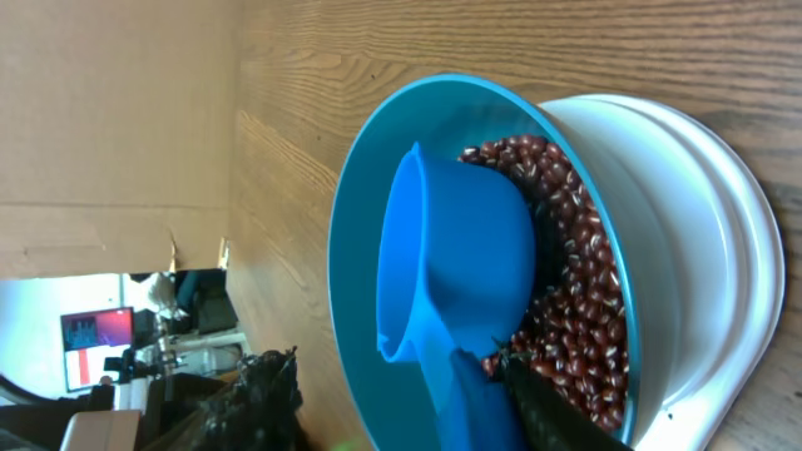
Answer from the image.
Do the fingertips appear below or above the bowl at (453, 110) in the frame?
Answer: below
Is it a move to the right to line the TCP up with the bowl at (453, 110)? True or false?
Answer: true
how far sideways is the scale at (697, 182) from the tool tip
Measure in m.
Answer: right by 0.100
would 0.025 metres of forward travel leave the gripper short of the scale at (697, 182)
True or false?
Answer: true
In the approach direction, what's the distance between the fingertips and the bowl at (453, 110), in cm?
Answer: 10.6
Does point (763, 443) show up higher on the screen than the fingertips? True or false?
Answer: false
